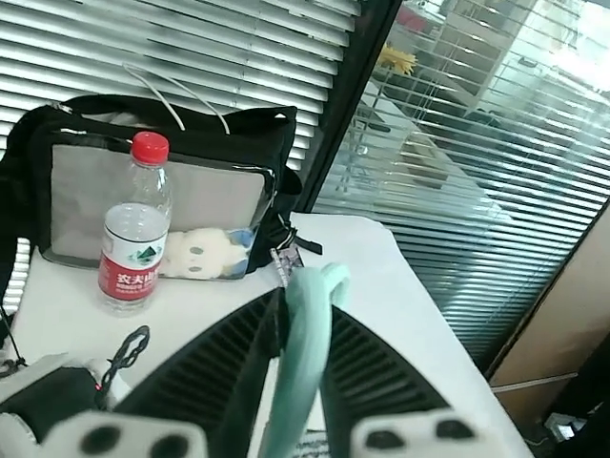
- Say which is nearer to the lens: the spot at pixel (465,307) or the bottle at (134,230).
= bottle at (134,230)
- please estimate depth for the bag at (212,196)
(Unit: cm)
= 51.7
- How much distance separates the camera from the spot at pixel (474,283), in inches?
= 44.3
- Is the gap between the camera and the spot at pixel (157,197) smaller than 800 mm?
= Yes.
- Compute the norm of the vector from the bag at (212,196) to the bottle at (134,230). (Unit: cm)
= 11.3
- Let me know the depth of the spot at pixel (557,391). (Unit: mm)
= 1415
